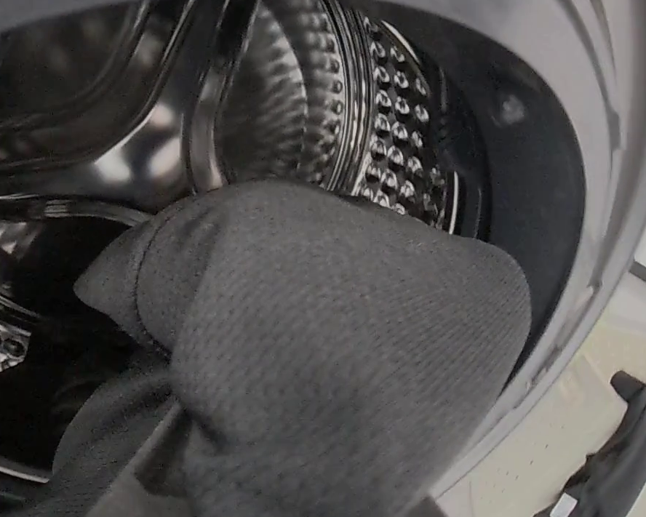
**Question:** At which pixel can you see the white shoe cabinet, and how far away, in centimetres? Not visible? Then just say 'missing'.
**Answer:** missing

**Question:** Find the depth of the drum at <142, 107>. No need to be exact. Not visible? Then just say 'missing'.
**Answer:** 26 centimeters

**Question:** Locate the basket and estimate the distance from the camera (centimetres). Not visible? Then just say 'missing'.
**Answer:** missing

